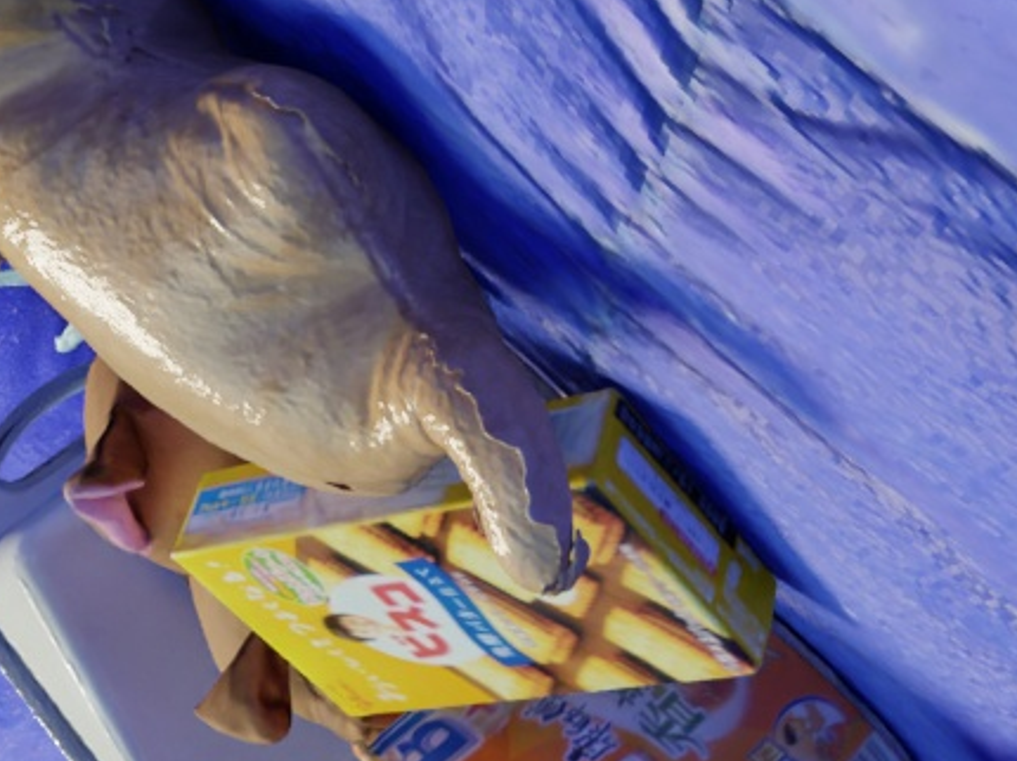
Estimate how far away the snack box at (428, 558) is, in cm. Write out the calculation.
Endpoints: (188, 578), (714, 520)
Physical span ≈ 14.1 cm
Span in the image = sqrt((714 - 188)^2 + (578 - 520)^2) = 529 px
Focal length ≈ 2170 px
Depth = focal length * physical span / span in the image = 2170 * 14.1 / 529 = 57.8 cm
